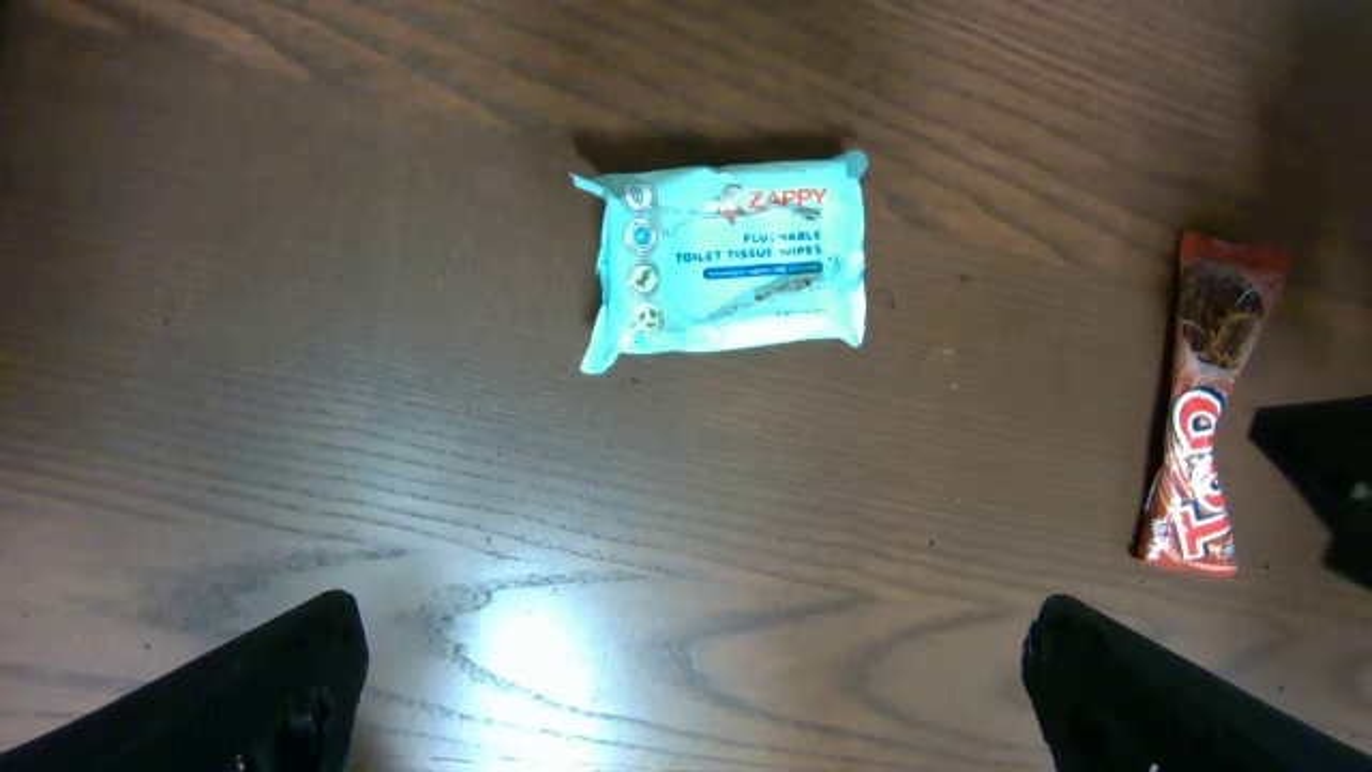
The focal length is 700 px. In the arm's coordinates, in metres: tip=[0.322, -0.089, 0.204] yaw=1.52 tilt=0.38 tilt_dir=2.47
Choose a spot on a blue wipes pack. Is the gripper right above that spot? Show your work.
Blue wipes pack: at (732, 266)
Going straight down, the gripper lands at: (574, 393)
Error right in the picture ≈ 0.059 m
Error up in the picture ≈ 0.054 m
Picture right, in the arm's axes = (cos(yaw), sin(yaw)) = (cos(1.52), sin(1.52)) = (0.051, 0.999)
Picture up, in the arm's axes = (-sin(yaw), cos(yaw)) = (-0.999, 0.051)
Move = error right × picture right + error up × picture up = 0.059 × (0.051, 0.999) + 0.054 × (-0.999, 0.051) = (-0.051, 0.062) m
Target = tip + move = (0.322, -0.089) + (-0.051, 0.062) = (0.271, -0.027) m
Length of the move = √((-0.051)² + 0.062²) = 0.080 m
Lined up (within 0.02 m)? 0.080 ≥ 0.02, so no
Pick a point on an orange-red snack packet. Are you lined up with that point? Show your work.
Orange-red snack packet: at (1231, 275)
Going straight down, the gripper lands at: (574, 393)
Error right in the picture ≈ 0.343 m
Error up in the picture ≈ 0.057 m
Picture right, in the arm's axes = (cos(yaw), sin(yaw)) = (cos(1.52), sin(1.52)) = (0.051, 0.999)
Picture up, in the arm's axes = (-sin(yaw), cos(yaw)) = (-0.999, 0.051)
Move = error right × picture right + error up × picture up = 0.343 × (0.051, 0.999) + 0.057 × (-0.999, 0.051) = (-0.039, 0.346) m
Target = tip + move = (0.322, -0.089) + (-0.039, 0.346) = (0.283, 0.257) m
Length of the move = √((-0.039)² + 0.346²) = 0.348 m
Lined up (within 0.02 m)? 0.348 ≥ 0.02, so no
